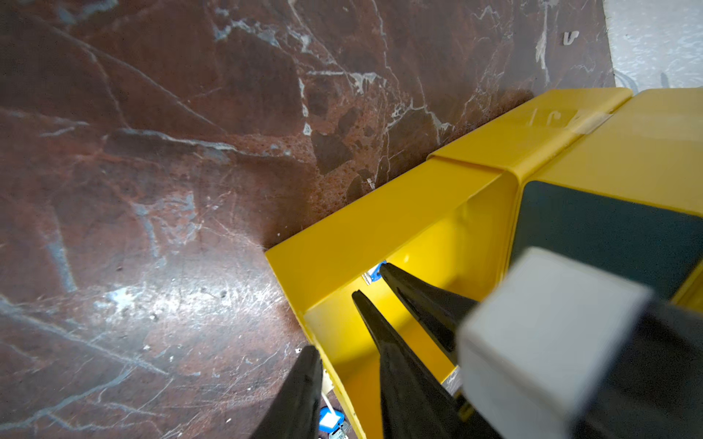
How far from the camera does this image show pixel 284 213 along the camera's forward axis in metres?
0.152

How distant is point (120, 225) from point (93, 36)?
6.8 centimetres

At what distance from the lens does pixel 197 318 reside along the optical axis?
0.142m

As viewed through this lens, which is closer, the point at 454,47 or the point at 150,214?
the point at 150,214

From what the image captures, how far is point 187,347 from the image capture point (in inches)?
5.69

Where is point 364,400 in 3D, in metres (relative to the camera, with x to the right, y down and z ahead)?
(0.014, 0.162, 0.234)

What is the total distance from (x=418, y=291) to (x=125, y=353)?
15.7cm

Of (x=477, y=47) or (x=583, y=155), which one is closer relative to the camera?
(x=583, y=155)

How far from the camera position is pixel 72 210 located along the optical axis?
9.8 cm

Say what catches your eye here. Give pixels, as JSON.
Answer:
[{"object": "blue tag", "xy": [374, 273]}]

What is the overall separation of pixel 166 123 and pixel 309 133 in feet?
0.224

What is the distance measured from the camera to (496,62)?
223 millimetres

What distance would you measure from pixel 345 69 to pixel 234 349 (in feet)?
0.591

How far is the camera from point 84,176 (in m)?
0.097

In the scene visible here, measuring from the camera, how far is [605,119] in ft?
0.620

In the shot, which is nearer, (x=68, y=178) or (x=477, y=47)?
(x=68, y=178)

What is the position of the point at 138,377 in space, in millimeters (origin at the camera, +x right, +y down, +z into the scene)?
(-116, 82, 134)

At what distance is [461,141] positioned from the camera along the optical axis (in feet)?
0.671
